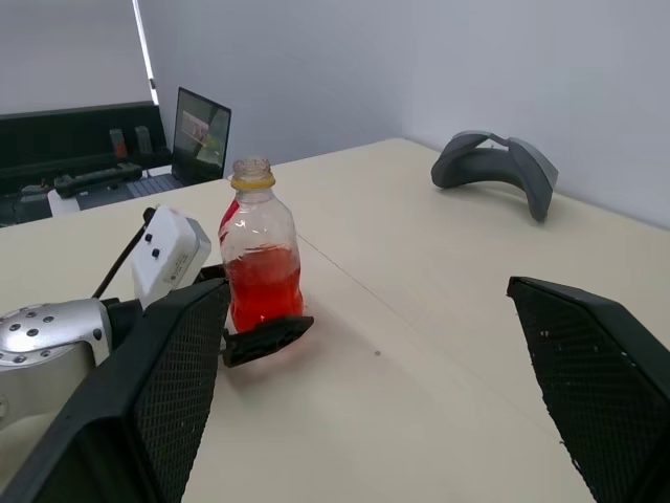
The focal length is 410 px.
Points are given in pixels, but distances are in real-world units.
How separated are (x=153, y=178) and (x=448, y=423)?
3.091 feet

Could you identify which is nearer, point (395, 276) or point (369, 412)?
point (369, 412)

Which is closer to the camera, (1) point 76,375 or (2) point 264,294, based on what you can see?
(1) point 76,375

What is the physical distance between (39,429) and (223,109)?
69.2cm

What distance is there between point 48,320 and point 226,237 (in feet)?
0.402

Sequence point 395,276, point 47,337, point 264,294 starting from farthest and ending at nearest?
1. point 395,276
2. point 264,294
3. point 47,337

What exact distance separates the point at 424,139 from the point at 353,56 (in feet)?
0.844

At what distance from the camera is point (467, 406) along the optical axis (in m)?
0.303

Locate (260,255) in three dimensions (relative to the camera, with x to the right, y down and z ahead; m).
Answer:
(-0.051, 0.002, 0.309)

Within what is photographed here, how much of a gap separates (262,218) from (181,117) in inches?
30.85

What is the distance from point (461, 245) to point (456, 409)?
0.800ft

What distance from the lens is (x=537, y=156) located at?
52.9cm

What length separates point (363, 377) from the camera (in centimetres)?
32.8

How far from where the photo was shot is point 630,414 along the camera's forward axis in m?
0.064

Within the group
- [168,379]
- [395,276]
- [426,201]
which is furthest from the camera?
[426,201]

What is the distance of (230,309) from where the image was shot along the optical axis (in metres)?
0.349

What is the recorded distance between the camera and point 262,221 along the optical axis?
0.304m

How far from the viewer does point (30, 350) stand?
0.755ft

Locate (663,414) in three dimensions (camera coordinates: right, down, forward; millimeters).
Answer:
(47, 23, 58)

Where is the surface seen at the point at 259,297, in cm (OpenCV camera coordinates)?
(-5.5, 3.5, 32.6)

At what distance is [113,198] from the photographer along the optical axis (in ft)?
3.053

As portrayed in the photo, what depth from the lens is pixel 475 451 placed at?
0.272 m

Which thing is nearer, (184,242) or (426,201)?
(184,242)
